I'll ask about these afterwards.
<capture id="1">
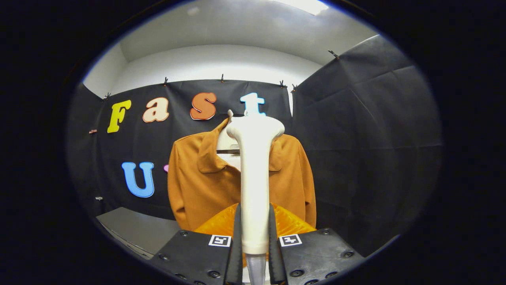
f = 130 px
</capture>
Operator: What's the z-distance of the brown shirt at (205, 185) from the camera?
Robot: 31.6 centimeters
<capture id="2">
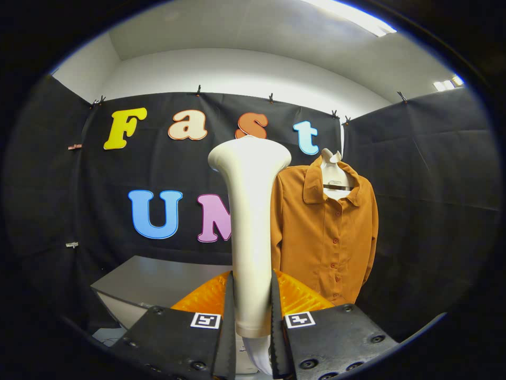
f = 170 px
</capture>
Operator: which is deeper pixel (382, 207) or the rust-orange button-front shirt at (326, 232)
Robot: pixel (382, 207)
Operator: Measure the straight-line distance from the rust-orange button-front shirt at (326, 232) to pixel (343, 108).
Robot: 149.8 centimeters
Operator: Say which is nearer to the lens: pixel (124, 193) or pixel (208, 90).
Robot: pixel (124, 193)
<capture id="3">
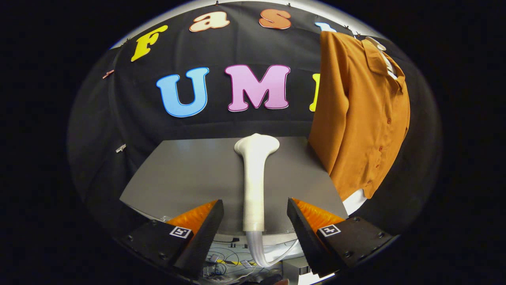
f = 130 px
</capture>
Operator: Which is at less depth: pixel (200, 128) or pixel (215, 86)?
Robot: pixel (215, 86)
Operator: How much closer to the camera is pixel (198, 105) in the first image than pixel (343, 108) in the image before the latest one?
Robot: 44.4 centimeters
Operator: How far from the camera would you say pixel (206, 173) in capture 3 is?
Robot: 28.4 centimeters
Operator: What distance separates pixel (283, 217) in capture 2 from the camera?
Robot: 47.9 centimeters
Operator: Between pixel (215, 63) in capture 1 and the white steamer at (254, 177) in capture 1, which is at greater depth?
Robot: pixel (215, 63) in capture 1
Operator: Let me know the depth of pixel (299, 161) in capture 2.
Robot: 112.5 centimeters
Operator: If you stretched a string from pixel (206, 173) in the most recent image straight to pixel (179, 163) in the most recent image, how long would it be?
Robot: 9.8 centimeters
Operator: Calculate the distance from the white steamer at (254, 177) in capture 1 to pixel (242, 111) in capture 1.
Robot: 94.5 centimeters
